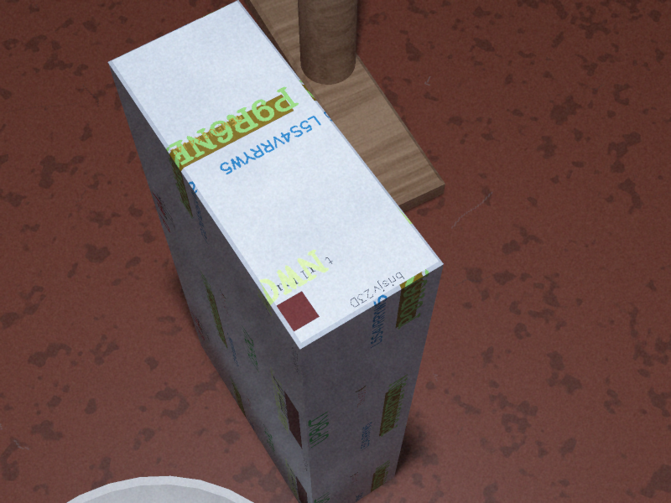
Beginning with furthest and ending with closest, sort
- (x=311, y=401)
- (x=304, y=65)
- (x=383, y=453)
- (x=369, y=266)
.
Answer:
(x=304, y=65) → (x=383, y=453) → (x=311, y=401) → (x=369, y=266)

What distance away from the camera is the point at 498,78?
44.6 cm

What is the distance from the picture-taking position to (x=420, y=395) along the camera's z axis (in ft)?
1.23

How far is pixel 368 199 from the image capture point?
0.20m

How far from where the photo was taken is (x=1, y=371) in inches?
14.88

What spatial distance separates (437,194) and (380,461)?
0.14 meters

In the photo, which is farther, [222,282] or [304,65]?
[304,65]

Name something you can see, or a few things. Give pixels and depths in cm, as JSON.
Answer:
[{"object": "box", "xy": [283, 251], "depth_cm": 19.9}]

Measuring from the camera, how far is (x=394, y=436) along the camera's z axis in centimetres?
30.3

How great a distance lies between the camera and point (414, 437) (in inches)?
14.42

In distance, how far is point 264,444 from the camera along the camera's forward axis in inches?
14.04

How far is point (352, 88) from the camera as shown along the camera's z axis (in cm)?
42.8

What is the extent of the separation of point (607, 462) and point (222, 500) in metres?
0.15

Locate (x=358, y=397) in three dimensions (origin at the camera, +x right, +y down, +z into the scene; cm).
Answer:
(0.6, 3.7, 24.3)

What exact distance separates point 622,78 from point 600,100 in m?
0.02

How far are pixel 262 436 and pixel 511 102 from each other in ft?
0.65

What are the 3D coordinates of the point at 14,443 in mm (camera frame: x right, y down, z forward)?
(-123, 74, 365)

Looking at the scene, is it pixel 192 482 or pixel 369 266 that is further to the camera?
pixel 192 482
